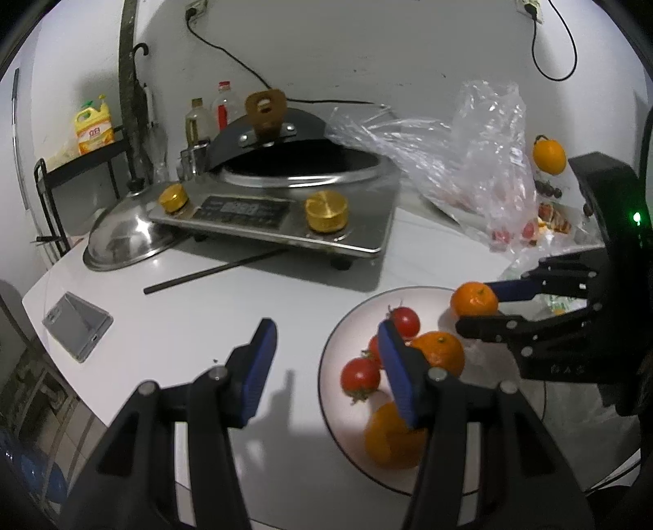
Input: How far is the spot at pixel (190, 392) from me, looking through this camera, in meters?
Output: 0.065 m.
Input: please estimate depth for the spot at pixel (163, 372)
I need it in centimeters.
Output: 17.2 cm.
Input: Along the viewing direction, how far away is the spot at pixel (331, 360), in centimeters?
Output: 16.1 cm.
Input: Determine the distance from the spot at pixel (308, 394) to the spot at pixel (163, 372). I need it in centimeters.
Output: 13.1 cm.
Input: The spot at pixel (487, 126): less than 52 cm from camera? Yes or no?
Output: Yes.
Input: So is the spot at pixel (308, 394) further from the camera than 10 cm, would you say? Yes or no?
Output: Yes.
